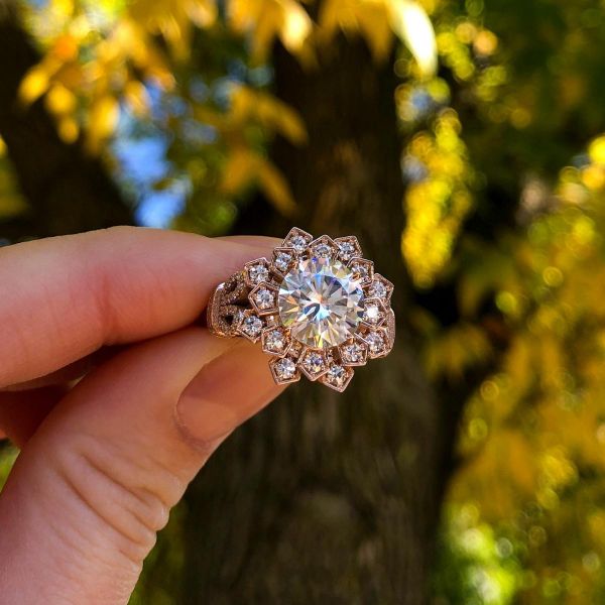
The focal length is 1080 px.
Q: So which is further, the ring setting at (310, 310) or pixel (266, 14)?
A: Pixel (266, 14).
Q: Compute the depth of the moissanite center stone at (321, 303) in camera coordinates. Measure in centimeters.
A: Around 12.0 cm.
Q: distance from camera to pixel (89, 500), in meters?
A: Around 0.123 m.
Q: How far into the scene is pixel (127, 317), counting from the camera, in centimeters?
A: Around 12.7 cm.
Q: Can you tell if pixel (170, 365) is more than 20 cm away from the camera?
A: No.
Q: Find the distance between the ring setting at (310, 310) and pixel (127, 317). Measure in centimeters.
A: Around 2.2 cm.
